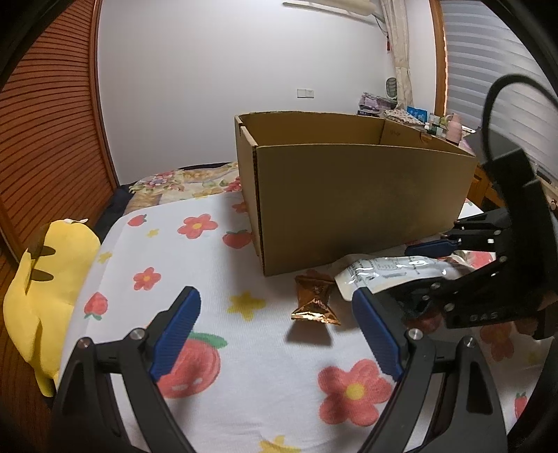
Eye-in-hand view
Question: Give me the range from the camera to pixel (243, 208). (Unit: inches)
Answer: ~12.0 inches

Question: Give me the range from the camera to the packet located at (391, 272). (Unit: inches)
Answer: ~6.6 inches

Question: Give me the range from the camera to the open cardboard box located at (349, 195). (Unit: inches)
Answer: ~6.4 inches

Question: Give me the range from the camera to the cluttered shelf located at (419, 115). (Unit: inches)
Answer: ~54.9 inches

